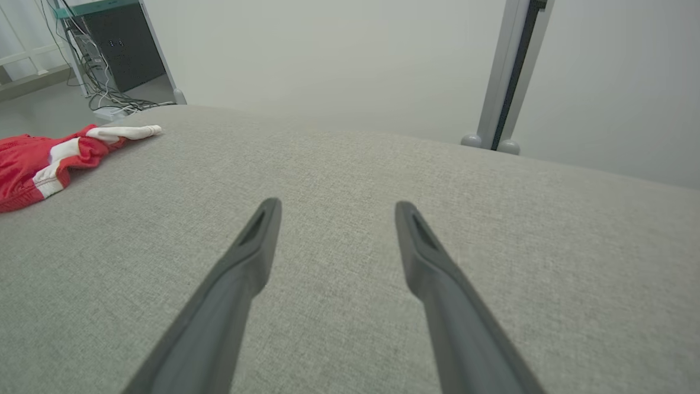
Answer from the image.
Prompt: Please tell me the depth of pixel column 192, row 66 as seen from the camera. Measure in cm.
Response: 85.6 centimeters.

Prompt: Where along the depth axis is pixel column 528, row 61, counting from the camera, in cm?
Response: 47.6 centimeters.

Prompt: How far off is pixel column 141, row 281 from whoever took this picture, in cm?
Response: 19.7 centimeters.

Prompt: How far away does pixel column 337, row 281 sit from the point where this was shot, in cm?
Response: 18.8 centimeters.

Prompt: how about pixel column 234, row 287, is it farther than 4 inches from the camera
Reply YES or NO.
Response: NO.

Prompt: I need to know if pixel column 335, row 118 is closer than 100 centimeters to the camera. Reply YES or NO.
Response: YES.

